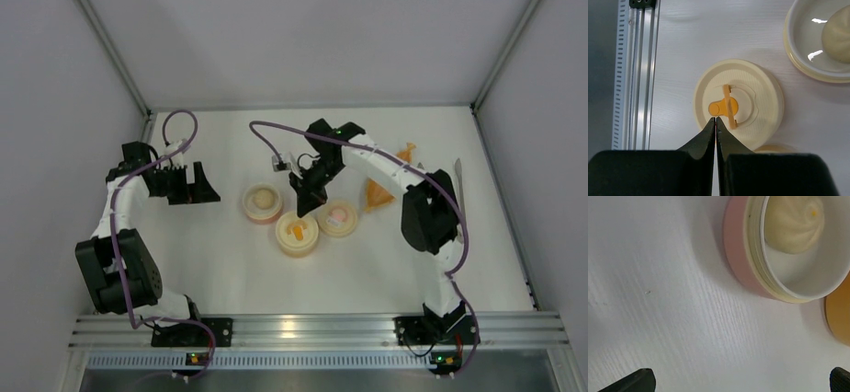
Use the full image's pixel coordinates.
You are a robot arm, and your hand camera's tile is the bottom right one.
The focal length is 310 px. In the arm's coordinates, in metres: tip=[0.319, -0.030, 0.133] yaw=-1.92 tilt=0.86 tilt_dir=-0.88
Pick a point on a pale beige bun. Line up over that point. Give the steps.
Pale beige bun: at (794, 217)
Where the gripper would land: (666, 340)
Error right in the picture ≈ 0.090 m
Error up in the picture ≈ 0.097 m
Picture right, in the arm's axes = (cos(yaw), sin(yaw)) = (cos(-1.92), sin(-1.92)) = (-0.342, -0.940)
Picture up, in the arm's axes = (-sin(yaw), cos(yaw)) = (0.940, -0.342)
Move = error right × picture right + error up × picture up = 0.090 × (-0.342, -0.940) + 0.097 × (0.940, -0.342) = (0.060, -0.118) m
New position = tip + move = (0.319, -0.030) + (0.060, -0.118) = (0.379, -0.148) m
Distance to move = √(0.060² + (-0.118)²) = 0.132 m
Lined up before moving (within 0.02 m)? 0.132 ≥ 0.02, so no
